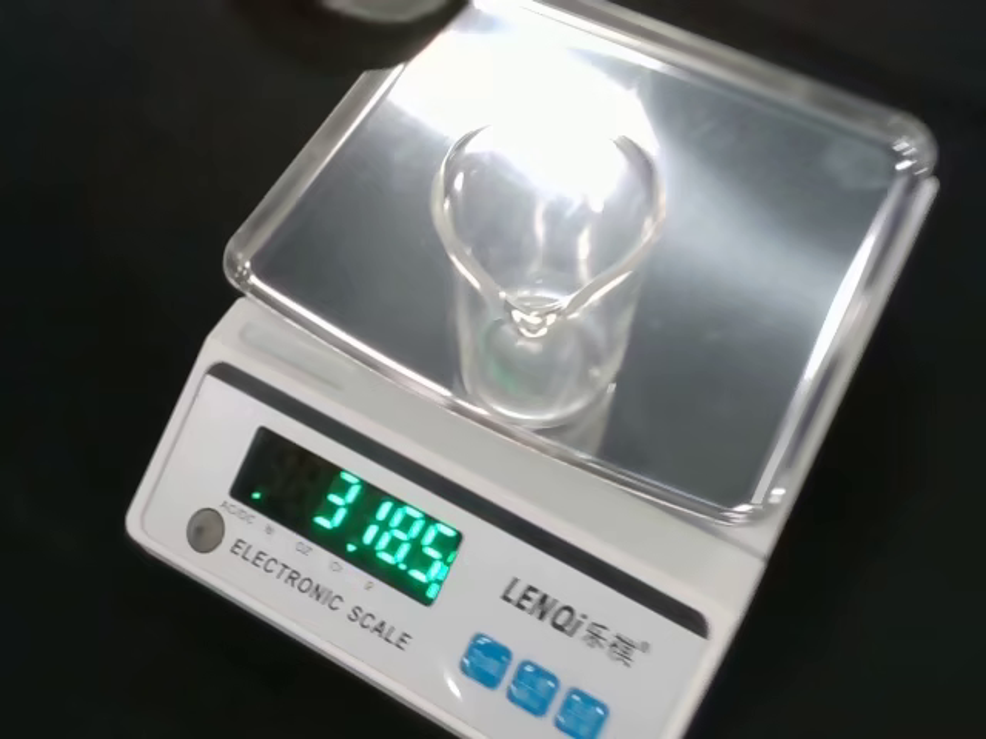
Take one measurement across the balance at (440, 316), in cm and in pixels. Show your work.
True span ≈ 18.4 cm
Opposite edges: (242, 227), (801, 479)
Span in the image = √((801 - 242)² + (479 - 227)²) = 613 px
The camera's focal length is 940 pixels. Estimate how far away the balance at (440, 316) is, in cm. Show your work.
Depth = focal length × true span / span in the image = 940 × 18.4 / 613 = 28.2 cm
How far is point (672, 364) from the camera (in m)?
0.282
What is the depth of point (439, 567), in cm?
28.6
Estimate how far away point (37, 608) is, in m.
0.320
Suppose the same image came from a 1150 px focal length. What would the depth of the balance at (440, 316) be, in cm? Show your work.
Depth = focal length × true span / span in the image = 1150 × 18.4 / 613 = 34.5 cm
